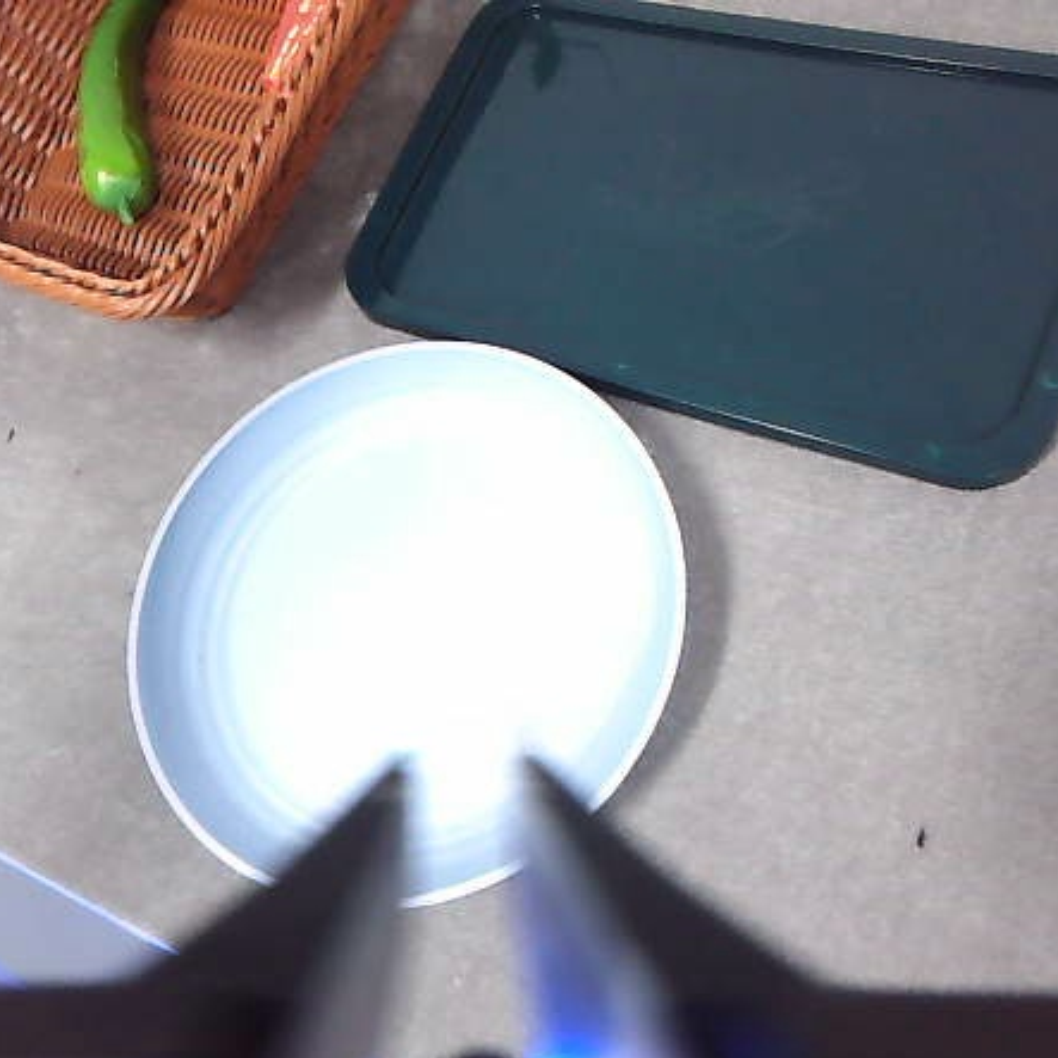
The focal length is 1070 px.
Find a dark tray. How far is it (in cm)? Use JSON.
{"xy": [837, 240], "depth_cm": 38.1}
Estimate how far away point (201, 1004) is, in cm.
5.7
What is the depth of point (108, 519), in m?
0.45
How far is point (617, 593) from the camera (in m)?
0.37
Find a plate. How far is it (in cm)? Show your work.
Pixel: (416, 567)
Opposite edges: (143, 576), (676, 661)
Apparent size = √((676 - 143)² + (661 - 576)²) = 540 px
Real size ≈ 19.6 cm
Distance from the camera = focal length · real size / apparent size = 1070 · 19.6 / 540 = 38.8 cm
